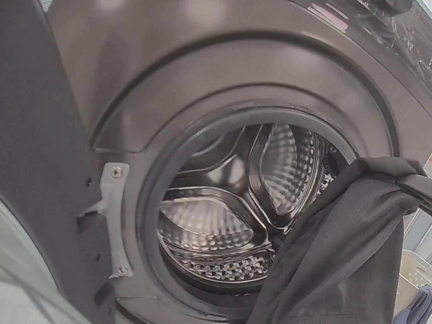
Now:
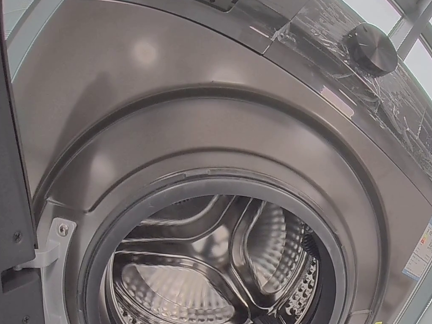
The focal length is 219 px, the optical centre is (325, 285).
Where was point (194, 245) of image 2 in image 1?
[210, 175]
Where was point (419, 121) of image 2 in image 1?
[430, 53]
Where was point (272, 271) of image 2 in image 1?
[284, 192]
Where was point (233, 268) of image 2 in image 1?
[250, 192]
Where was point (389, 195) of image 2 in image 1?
[402, 118]
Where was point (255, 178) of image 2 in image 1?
[287, 107]
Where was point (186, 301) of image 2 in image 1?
[208, 229]
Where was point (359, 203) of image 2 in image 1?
[375, 125]
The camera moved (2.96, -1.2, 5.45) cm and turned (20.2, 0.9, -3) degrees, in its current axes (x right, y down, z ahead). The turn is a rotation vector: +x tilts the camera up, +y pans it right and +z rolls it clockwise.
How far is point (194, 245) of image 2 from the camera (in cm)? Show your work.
Match in image 1: (210, 175)
Lens distortion: too large to triangulate
Depth ~ 42.8 cm
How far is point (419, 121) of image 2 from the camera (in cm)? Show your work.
Match in image 1: (430, 53)
Lens distortion: too large to triangulate
Depth ~ 22.3 cm
